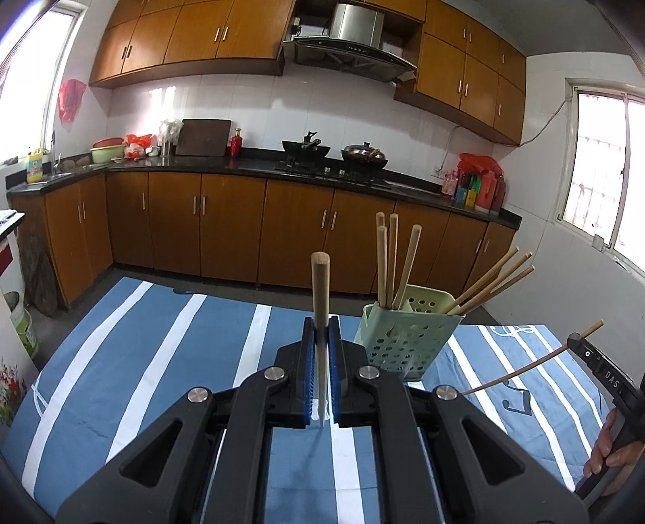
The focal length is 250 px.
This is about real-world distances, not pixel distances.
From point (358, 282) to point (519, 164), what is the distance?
1.740 meters

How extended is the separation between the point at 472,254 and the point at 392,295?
172.5 cm

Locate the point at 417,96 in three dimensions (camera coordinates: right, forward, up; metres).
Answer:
(0.673, 1.369, 1.154)

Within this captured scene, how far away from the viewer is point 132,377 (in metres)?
0.240

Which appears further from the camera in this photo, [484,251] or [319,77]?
[484,251]

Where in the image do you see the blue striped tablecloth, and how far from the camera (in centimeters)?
(161, 335), 32.8 centimeters

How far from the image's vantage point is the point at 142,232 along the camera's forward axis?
51.16 inches

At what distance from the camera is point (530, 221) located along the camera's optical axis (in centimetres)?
142.2

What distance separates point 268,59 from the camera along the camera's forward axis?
111.9 cm

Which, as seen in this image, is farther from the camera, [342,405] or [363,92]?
[363,92]

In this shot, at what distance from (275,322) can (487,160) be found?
2238 mm

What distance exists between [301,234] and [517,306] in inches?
68.51

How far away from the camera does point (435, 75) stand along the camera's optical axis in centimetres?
121.3

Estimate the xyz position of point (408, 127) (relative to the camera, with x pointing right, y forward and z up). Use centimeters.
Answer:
(70.2, 170.5, 108.2)

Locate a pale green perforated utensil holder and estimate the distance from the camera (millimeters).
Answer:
(407, 335), 300 millimeters

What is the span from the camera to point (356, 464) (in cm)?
21.6

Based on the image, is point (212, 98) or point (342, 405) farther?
point (212, 98)

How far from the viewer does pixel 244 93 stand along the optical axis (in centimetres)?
148.2

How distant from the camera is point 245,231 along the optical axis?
1.386 metres

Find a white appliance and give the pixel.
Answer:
(12, 323)
